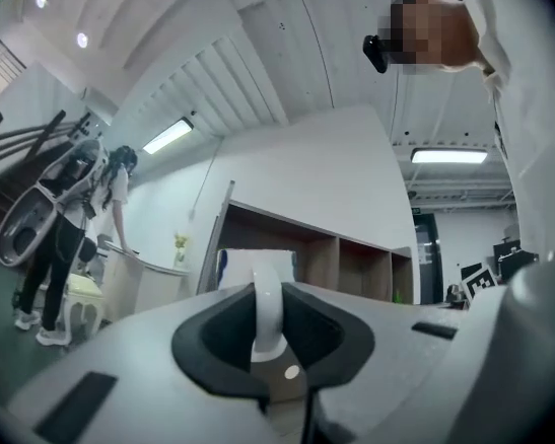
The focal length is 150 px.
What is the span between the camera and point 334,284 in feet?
1.24

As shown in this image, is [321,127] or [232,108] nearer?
[321,127]

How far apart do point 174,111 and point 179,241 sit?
73.12 inches

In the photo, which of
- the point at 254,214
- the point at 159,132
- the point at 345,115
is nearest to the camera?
the point at 254,214

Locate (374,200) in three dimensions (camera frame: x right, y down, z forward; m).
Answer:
(0.667, -0.140, 0.951)

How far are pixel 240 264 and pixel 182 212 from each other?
6.435 feet

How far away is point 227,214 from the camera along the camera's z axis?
1.213 feet

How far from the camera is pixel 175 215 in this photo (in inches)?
68.48

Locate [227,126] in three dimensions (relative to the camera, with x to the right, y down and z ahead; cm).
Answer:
(-70.3, -136.6, 187.8)

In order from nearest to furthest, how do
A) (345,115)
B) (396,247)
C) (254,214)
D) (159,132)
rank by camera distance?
(254,214) → (396,247) → (345,115) → (159,132)

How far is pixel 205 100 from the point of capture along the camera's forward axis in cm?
148.1

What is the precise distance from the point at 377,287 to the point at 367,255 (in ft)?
0.45

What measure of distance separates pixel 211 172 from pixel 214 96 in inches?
38.33

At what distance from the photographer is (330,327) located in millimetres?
67

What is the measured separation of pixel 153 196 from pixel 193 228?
1.61 m

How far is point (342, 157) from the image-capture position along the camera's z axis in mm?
1166

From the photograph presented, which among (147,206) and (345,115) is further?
(147,206)

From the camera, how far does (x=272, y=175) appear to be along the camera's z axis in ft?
4.49

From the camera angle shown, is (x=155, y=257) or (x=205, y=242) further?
(x=155, y=257)

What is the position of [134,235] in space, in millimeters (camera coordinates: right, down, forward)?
(-2469, 285, 2058)

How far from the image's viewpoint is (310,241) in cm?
49.6

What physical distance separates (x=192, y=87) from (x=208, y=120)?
513mm

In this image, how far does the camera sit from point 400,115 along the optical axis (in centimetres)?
132.5
